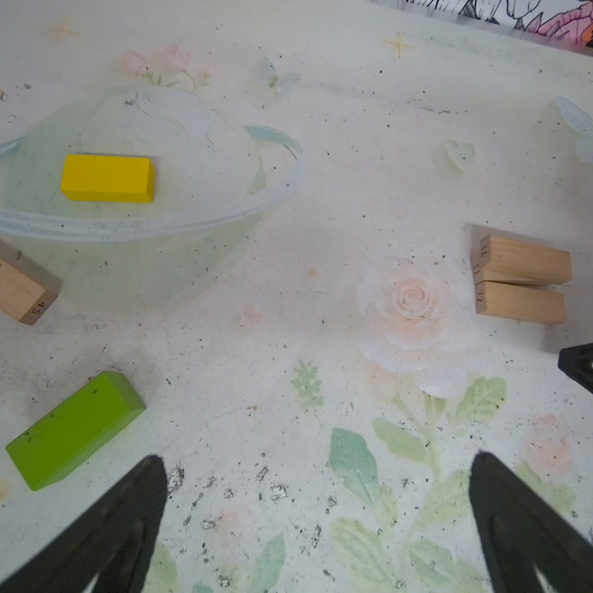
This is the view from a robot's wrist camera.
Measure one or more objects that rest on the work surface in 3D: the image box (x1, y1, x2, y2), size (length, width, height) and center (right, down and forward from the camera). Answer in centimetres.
yellow block: [60, 154, 155, 203], [6.2, 3.1, 1.5], [-14.4, -8.5, 27.1] cm
wooden block: [472, 235, 572, 285], [7.7, 3.0, 3.0], [19.3, -2.5, 27.8] cm

